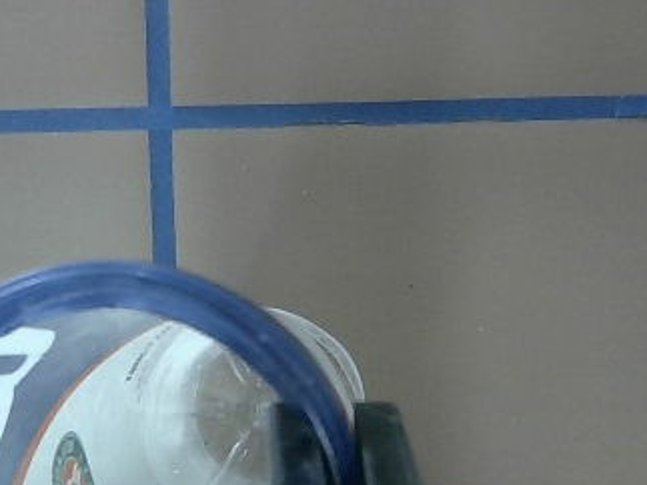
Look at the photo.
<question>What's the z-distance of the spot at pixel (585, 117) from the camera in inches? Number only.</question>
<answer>16.0</answer>
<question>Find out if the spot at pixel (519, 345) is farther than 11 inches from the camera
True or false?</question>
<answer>true</answer>
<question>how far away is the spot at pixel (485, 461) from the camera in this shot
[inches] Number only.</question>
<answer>16.2</answer>
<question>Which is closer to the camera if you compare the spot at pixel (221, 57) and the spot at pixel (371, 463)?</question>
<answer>spot at pixel (371, 463)</answer>
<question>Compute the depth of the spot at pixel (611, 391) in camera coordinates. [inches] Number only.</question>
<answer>16.3</answer>
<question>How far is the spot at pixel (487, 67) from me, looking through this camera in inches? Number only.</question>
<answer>15.8</answer>
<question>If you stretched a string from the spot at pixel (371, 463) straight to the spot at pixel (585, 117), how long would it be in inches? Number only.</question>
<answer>11.8</answer>
